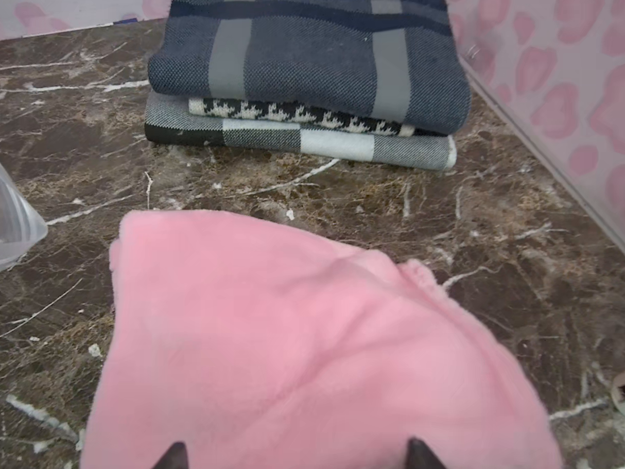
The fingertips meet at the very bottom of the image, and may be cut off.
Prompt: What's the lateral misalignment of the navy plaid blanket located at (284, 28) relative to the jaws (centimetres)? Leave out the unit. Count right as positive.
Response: -1.4

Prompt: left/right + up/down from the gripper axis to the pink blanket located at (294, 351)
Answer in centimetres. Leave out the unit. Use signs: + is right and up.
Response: [-0.2, -2.3]

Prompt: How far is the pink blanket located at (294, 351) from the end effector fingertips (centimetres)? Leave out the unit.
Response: 7.5

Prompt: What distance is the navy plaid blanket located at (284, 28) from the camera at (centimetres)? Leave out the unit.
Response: 33.1

